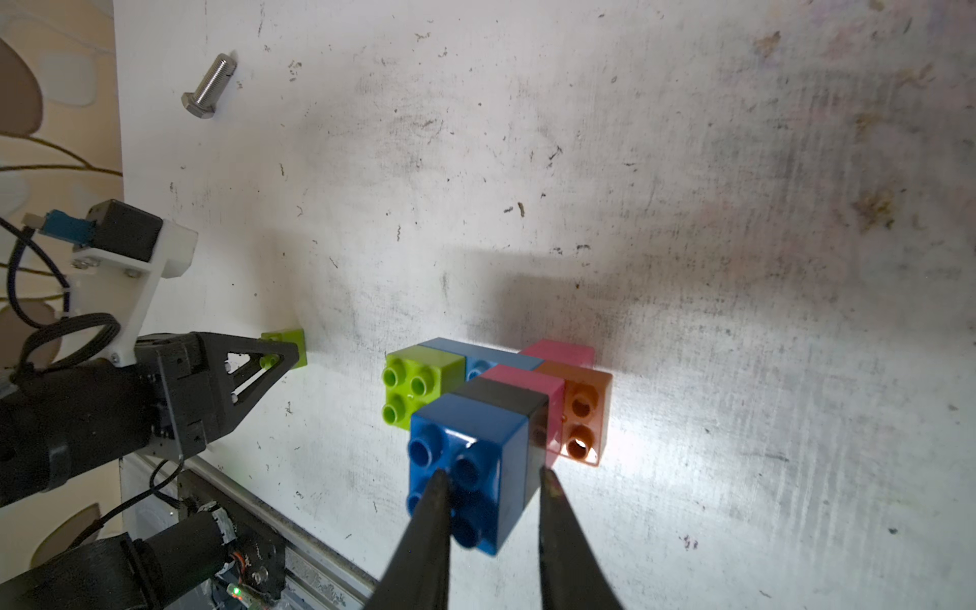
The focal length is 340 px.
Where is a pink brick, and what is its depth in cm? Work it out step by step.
Position in the image: (574, 354)
Endpoints: (528, 347), (594, 358)
Apparent span = √((594 − 528)² + (358 − 347)²) = 67 px
True span ≈ 3.6 cm
Distance from the camera = focal length × true span / apparent span = 340 × 3.6 / 67 = 18.3 cm
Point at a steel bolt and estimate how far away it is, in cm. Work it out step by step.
Position in the image: (201, 100)
Endpoints: (193, 114), (222, 53)
Apparent span = √((222 − 193)² + (114 − 53)²) = 68 px
True span ≈ 6.4 cm
Distance from the camera = focal length × true span / apparent span = 340 × 6.4 / 68 = 32.0 cm
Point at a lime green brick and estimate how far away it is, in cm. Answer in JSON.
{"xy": [425, 371], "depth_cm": 16.4}
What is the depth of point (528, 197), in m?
0.204
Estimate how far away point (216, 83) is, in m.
0.329
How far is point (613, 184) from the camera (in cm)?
18.3
